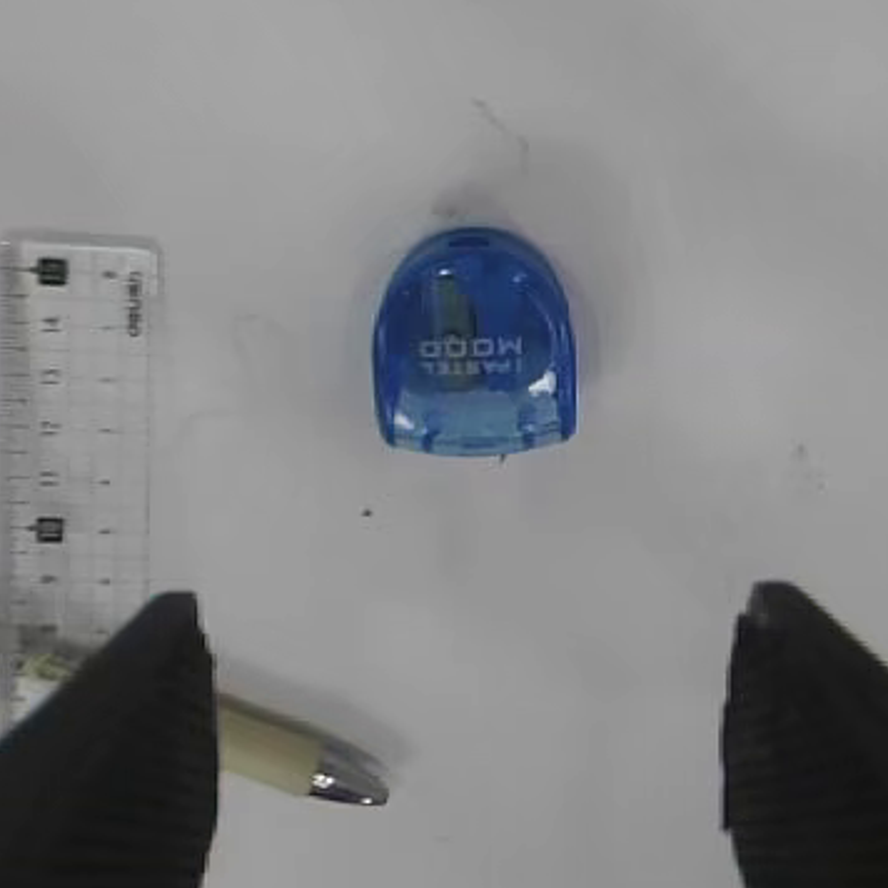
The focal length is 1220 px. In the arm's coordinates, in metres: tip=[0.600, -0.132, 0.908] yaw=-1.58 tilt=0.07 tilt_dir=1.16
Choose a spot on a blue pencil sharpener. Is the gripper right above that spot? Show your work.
Blue pencil sharpener: pixel (472, 325)
Spot straight below the gripper: (490, 296)
Error right in the picture ≈ -0.003 m
Error up in the picture ≈ -0.005 m
Picture right, in the arm's axes = (cos(yaw), sin(yaw)) = (cos(-1.58), sin(-1.58)) = (-0.009, -1.000)
Picture up, in the arm's axes = (-sin(yaw), cos(yaw)) = (1.000, -0.009)
Move = error right · picture right + error up · picture up = -0.003 · (-0.009, -1.000) + (-0.005) · (1.000, -0.009) = (-0.005, 0.003) m
Goal = tip + move = (0.600, -0.132) + (-0.005, 0.003) = (0.595, -0.129) m
Distance to move = √((-0.005)² + 0.003²) = 0.006 m
Lined up (within 0.02 m)? 0.006 < 0.02, so yes
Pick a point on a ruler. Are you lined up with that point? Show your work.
Ruler: pixel (78, 295)
Spot straight below the gripper: (490, 296)
Error right in the picture ≈ -0.078 m
Error up in the picture ≈ -0.007 m
Picture right, in the arm's axes = (cos(yaw), sin(yaw)) = (cos(-1.58), sin(-1.58)) = (-0.009, -1.000)
Picture up, in the arm's axes = (-sin(yaw), cos(yaw)) = (1.000, -0.009)
Move = error right · picture right + error up · picture up = -0.078 · (-0.009, -1.000) + (-0.007) · (1.000, -0.009) = (-0.006, 0.078) m
Goal = tip + move = (0.600, -0.132) + (-0.006, 0.078) = (0.594, -0.054) m
Distance to move = √((-0.006)² + 0.078²) = 0.078 m
Lined up (within 0.02 m)? 0.078 ≥ 0.02, so no
